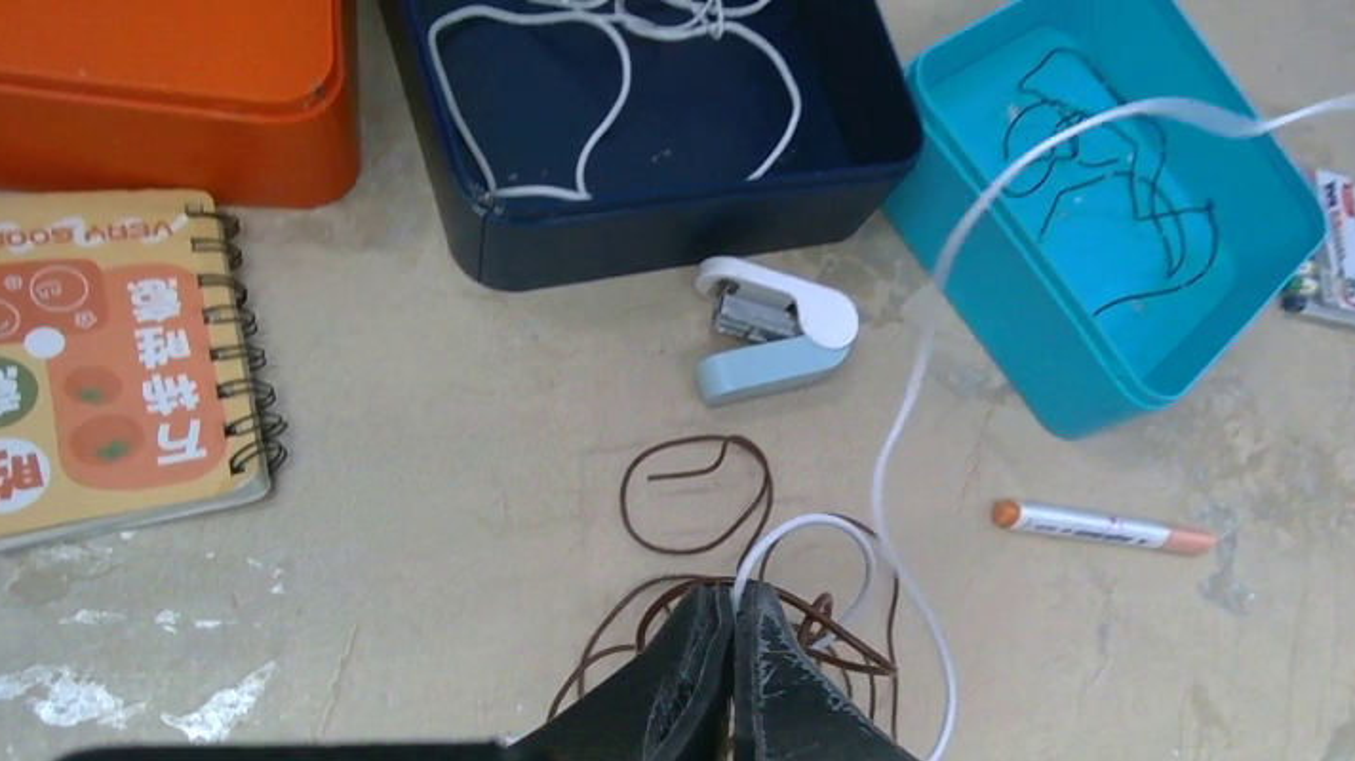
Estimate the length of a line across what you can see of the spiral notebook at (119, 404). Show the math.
True size ≈ 10.8 cm
Edge pixels: (109, 193), (125, 530)
Apparent size = √((125 - 109)² + (530 - 193)²) = 337 px
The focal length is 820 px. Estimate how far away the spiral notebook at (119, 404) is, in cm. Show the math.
Distance = focal length × true size / apparent size = 820 × 10.8 / 337 = 26.3 cm
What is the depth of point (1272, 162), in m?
0.420
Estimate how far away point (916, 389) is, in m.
0.368
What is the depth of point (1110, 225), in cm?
43.5
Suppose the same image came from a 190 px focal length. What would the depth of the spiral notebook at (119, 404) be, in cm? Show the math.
Distance = focal length × true size / apparent size = 190 × 10.8 / 337 = 6.1 cm
